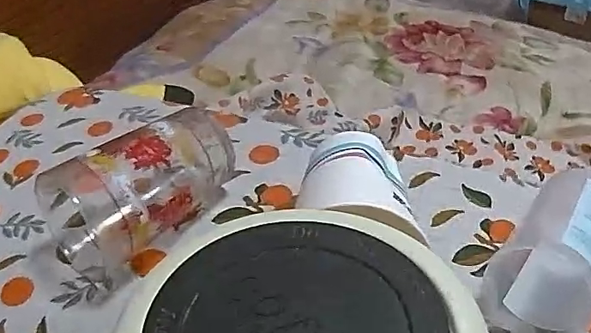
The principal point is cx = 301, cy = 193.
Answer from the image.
What is the 3D position of the translucent plastic cup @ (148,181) relative to the camera, given as x, y, z in millimetres with axes x forward, y right, z down? Answer: (261, -77, -8)
